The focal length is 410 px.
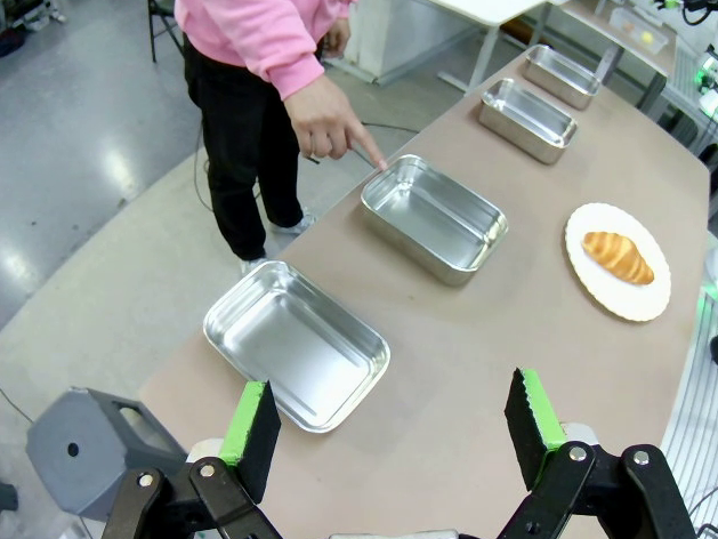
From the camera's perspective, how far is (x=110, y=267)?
1488 mm

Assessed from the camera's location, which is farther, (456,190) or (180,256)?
(180,256)

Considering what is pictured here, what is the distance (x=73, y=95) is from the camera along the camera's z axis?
2.03 meters

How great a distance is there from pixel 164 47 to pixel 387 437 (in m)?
2.85

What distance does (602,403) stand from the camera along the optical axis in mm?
473

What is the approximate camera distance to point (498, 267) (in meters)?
0.57

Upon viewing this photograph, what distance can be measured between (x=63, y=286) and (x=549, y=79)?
184.2 cm

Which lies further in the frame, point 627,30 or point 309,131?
point 627,30

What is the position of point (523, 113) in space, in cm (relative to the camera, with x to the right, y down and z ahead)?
(33.5, -31.9, 76.0)

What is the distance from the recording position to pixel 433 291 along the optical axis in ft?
1.76

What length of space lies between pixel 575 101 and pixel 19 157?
2625mm

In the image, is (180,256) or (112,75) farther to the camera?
(112,75)

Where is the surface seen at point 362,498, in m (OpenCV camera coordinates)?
(0.003, 0.245, 0.397)

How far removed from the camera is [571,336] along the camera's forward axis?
0.52 meters

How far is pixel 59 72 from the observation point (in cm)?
216.0

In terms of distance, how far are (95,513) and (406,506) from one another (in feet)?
2.59

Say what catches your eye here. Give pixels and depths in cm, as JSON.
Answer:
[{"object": "bread", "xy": [616, 256], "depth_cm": 55.6}, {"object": "pointed-at container", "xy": [433, 217], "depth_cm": 59.7}]

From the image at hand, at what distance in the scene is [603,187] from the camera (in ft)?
2.26
